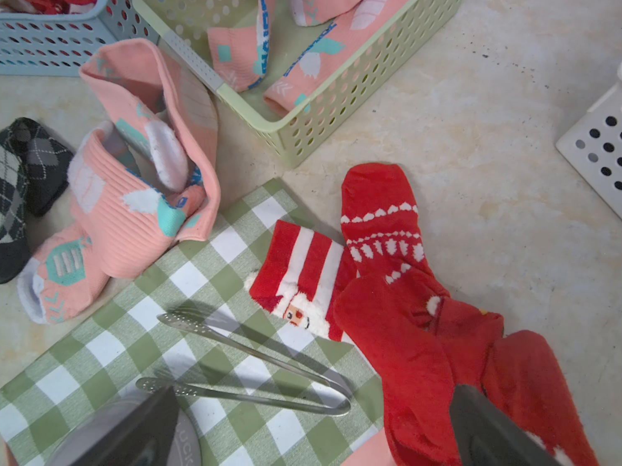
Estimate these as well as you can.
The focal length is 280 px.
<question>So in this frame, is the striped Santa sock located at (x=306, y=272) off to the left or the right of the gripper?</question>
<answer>Left</answer>
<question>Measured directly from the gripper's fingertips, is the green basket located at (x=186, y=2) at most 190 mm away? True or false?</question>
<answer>False</answer>
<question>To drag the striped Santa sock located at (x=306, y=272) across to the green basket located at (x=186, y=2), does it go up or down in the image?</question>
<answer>Up</answer>
